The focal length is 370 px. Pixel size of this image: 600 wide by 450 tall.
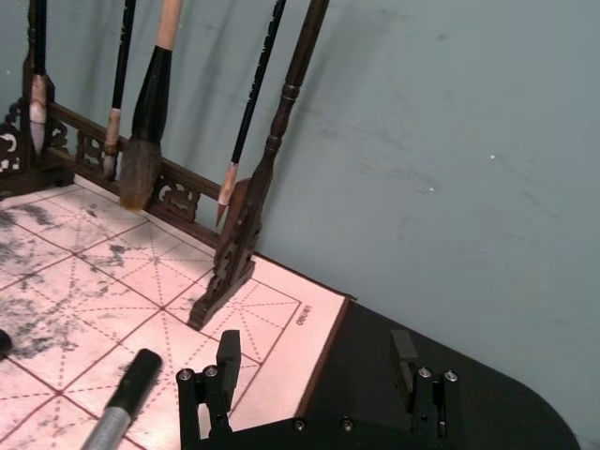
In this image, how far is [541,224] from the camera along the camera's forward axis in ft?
1.180

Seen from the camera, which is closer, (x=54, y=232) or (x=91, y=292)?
(x=91, y=292)

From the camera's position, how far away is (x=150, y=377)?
0.811 ft

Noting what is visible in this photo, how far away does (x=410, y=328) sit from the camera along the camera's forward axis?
0.413m

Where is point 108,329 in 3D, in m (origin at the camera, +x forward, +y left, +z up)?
(0.285, 0.150, -0.081)

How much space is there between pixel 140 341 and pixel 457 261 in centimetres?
31.7

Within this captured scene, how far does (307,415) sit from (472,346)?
0.238 m

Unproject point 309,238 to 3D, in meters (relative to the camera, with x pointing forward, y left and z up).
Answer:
(0.432, -0.010, -0.014)

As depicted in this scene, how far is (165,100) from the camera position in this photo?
29.5 centimetres

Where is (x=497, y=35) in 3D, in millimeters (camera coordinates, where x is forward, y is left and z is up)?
(323, -174, 170)

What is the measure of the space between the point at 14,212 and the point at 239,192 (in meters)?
0.241

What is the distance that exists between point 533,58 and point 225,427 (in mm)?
373

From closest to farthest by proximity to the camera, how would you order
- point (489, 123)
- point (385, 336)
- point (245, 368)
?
1. point (245, 368)
2. point (489, 123)
3. point (385, 336)

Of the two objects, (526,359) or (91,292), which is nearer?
(91,292)

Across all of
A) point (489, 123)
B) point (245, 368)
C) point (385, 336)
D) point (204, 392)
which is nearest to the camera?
point (204, 392)

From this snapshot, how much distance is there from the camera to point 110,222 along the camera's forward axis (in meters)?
0.399

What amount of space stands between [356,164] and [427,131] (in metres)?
0.077

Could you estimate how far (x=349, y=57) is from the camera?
0.361 metres

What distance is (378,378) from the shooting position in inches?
13.11

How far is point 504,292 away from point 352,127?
0.239 meters

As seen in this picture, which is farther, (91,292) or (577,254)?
(577,254)

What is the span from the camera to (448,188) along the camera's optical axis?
37.4 cm

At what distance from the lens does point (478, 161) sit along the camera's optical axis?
0.358 m
